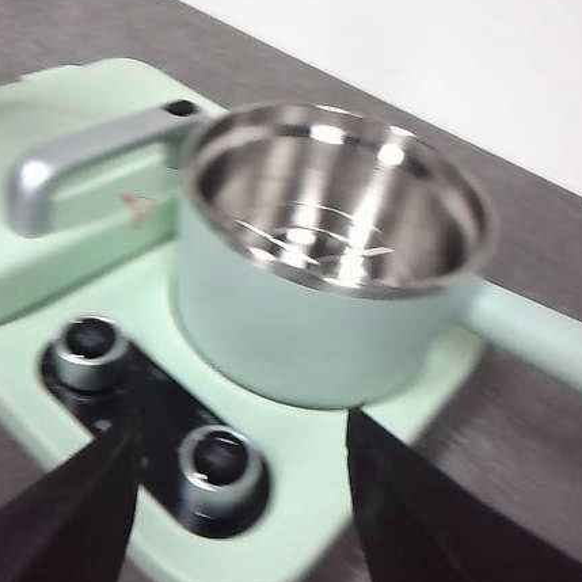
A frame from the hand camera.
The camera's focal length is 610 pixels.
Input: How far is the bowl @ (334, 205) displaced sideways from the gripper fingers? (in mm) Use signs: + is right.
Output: 54
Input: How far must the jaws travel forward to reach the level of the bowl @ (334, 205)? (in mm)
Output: 251
